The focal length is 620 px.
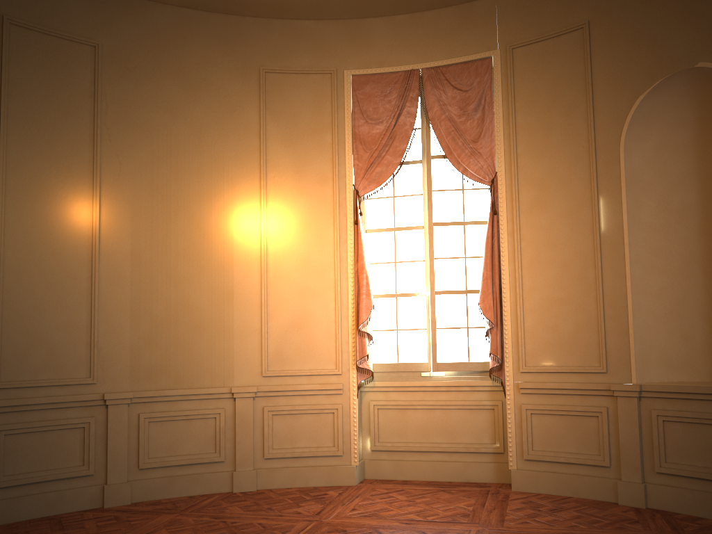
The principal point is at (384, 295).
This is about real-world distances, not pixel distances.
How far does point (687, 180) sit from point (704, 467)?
215cm

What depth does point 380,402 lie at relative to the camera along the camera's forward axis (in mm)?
5666

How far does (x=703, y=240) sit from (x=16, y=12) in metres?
5.56

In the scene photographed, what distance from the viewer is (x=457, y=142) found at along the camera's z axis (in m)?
5.47

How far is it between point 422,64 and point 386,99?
45cm

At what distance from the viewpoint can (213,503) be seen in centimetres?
490

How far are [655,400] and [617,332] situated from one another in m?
0.57

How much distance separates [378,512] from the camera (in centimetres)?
452

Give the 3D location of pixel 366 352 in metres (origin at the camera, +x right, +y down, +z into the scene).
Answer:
(-0.16, 0.50, 5.44)

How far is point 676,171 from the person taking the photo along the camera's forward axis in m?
4.82

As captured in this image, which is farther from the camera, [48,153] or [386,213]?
[386,213]

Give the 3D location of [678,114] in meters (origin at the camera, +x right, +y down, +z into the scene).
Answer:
(2.27, -1.40, 4.75)

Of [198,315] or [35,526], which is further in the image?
[198,315]

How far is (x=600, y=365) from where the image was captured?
15.7 feet

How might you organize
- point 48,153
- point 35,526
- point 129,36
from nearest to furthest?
1. point 35,526
2. point 48,153
3. point 129,36

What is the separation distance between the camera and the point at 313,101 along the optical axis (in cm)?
569

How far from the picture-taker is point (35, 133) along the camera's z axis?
479cm

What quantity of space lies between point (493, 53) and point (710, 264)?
2524 mm

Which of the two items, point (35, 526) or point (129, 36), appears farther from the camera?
point (129, 36)

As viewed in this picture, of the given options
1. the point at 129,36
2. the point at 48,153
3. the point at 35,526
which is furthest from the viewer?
the point at 129,36

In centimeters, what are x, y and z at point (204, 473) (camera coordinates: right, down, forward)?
(-153, 151, 524)

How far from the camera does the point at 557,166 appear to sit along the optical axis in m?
5.06

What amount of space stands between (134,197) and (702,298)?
4623mm
